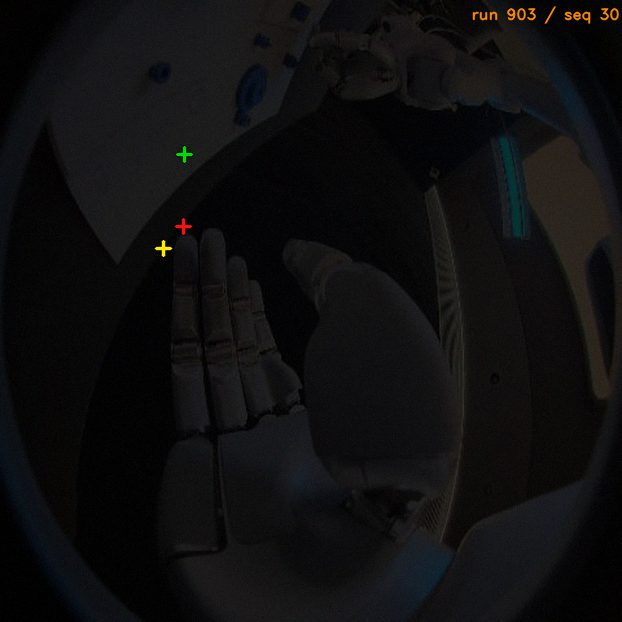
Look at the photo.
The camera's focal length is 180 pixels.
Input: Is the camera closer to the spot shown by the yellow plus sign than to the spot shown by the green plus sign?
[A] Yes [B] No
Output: [B]
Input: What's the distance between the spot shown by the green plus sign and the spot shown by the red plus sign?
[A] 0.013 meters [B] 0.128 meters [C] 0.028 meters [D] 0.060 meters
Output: [B]
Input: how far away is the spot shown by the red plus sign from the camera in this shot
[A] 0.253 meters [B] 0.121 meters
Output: [A]
